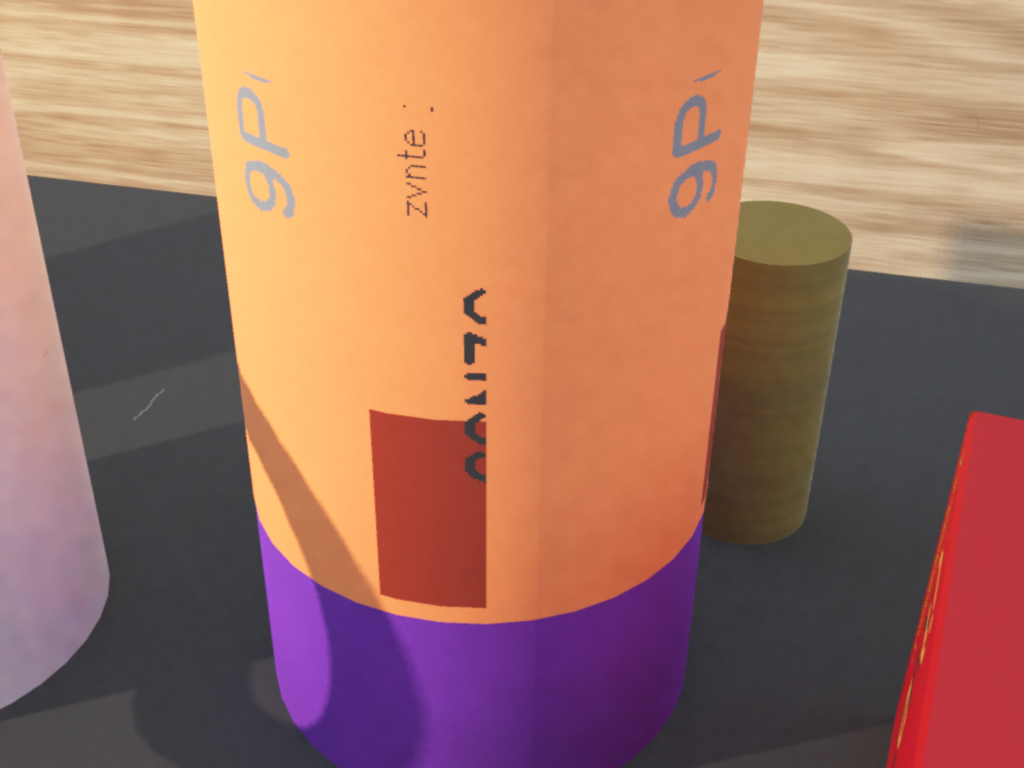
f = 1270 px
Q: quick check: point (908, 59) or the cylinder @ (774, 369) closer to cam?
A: the cylinder @ (774, 369)
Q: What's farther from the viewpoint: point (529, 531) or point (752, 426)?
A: point (752, 426)
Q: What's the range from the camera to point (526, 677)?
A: approximately 19.0 cm
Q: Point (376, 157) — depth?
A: approximately 14.7 cm
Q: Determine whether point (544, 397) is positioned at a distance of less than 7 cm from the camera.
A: nope
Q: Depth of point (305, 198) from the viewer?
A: approximately 15.4 cm
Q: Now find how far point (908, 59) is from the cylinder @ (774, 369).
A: approximately 38.5 cm
